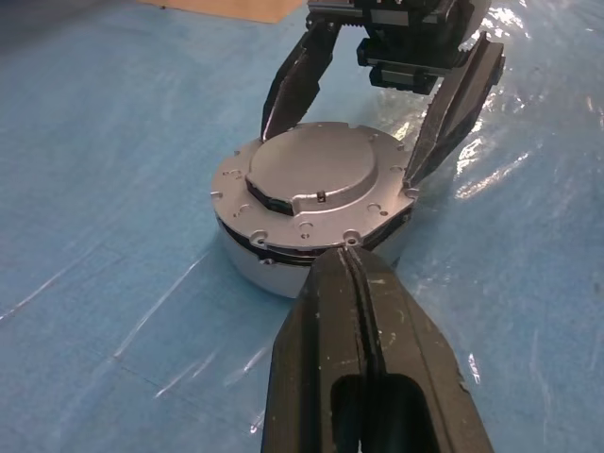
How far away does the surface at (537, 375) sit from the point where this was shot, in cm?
That's 15 cm.
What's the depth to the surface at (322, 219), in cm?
Roughly 15 cm from the viewpoint.
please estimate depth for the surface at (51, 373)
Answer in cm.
It's 16 cm away.
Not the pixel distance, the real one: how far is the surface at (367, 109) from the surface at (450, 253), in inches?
Around 6 in, point to point.
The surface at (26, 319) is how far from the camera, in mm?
It's about 175 mm away.
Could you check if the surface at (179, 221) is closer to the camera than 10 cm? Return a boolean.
false
